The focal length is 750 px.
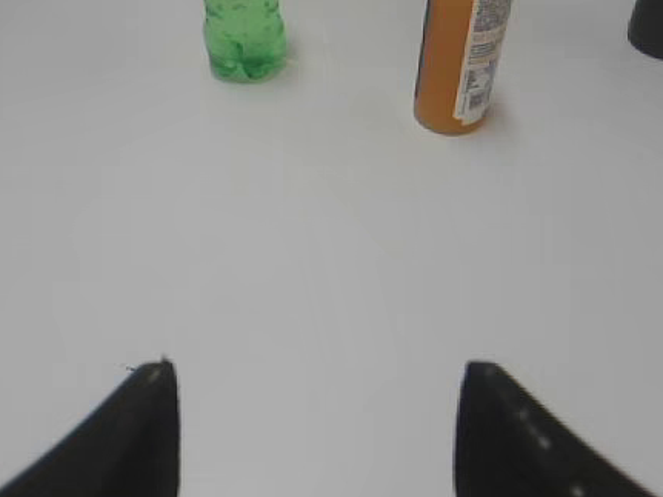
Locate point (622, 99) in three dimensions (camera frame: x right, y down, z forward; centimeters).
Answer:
(21.1, -10.9, 55.7)

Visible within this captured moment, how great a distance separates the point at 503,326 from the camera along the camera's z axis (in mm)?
413

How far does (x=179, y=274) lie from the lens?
427mm

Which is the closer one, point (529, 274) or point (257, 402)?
point (257, 402)

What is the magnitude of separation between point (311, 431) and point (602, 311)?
0.574ft

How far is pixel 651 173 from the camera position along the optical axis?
50.2 cm

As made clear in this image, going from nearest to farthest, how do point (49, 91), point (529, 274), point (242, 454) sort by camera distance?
point (242, 454)
point (529, 274)
point (49, 91)

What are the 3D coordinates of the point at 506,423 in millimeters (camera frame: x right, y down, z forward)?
(22, 22, 98)

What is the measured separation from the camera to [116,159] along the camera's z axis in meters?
0.49

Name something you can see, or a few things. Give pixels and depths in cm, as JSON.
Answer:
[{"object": "juice", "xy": [465, 33], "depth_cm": 45.8}]

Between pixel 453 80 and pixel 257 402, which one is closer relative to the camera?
pixel 257 402

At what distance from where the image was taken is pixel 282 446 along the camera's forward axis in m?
0.36

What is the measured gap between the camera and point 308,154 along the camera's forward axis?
50.0cm

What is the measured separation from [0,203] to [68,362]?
0.13m

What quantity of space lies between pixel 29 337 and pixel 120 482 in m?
0.33

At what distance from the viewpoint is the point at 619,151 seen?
516 millimetres

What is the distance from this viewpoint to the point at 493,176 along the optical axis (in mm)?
494

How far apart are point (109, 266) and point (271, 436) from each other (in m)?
0.14
